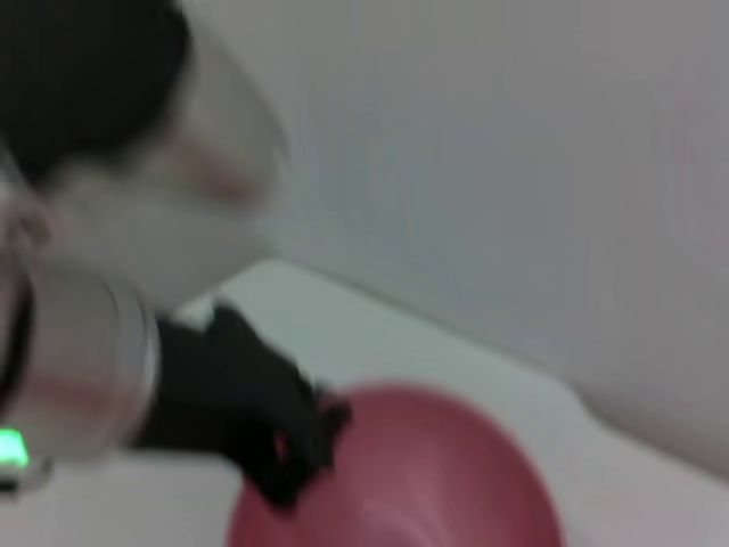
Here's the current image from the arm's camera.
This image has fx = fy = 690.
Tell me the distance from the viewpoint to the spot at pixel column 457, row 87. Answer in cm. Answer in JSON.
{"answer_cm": 48.0}
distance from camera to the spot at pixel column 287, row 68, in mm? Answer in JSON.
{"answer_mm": 607}
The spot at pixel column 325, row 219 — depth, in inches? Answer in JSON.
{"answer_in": 26.5}
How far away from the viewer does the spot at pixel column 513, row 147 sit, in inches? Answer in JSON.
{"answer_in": 18.5}
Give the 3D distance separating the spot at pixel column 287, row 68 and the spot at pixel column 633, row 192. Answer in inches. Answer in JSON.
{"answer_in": 12.8}
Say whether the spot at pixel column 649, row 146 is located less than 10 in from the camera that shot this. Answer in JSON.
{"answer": false}
